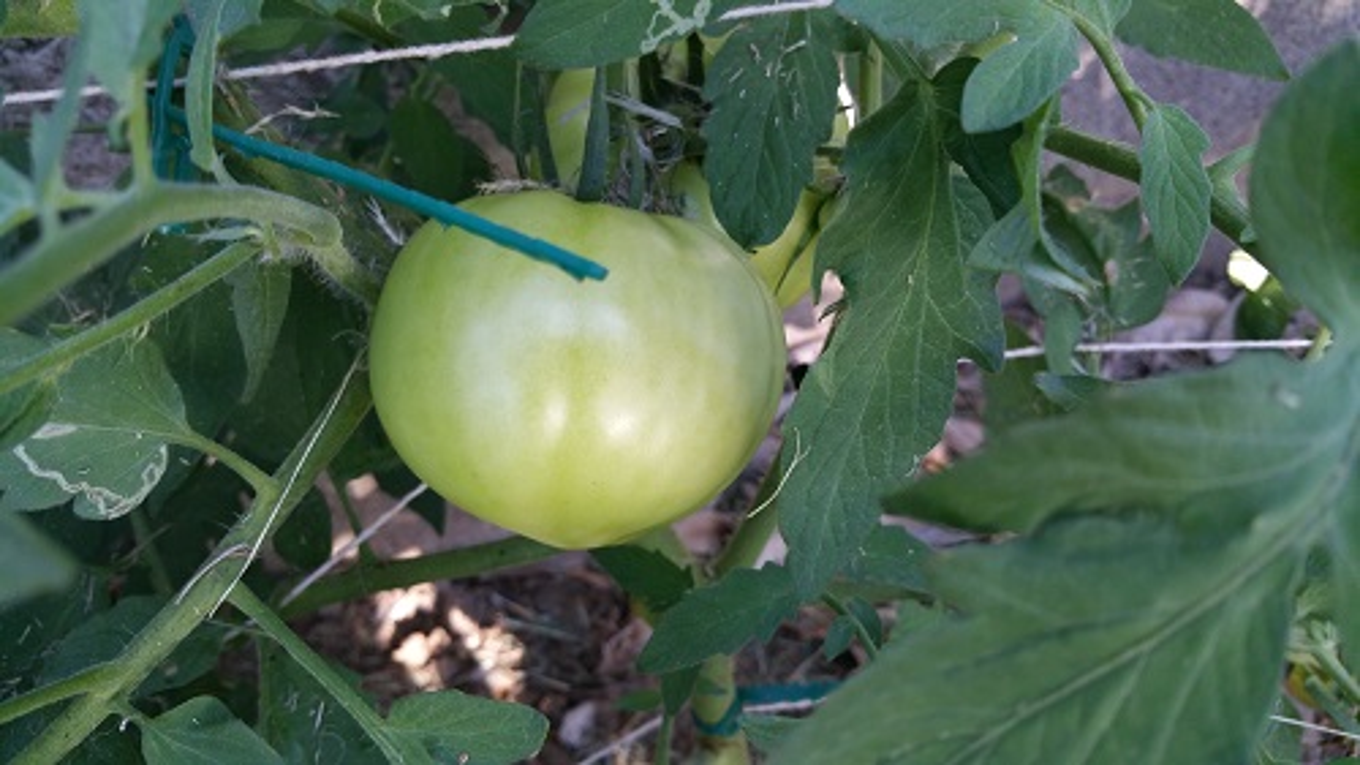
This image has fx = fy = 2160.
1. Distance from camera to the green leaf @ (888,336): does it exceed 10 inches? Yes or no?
Yes
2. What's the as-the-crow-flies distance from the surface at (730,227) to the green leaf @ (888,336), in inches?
1.6 inches
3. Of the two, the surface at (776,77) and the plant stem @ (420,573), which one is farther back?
The plant stem @ (420,573)
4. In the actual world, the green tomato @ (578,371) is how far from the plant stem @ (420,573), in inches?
6.7 inches
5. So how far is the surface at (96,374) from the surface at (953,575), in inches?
7.7 inches
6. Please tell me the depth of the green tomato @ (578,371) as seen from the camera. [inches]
15.8 inches
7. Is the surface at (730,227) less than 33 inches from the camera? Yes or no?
Yes
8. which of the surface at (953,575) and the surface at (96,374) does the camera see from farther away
The surface at (96,374)
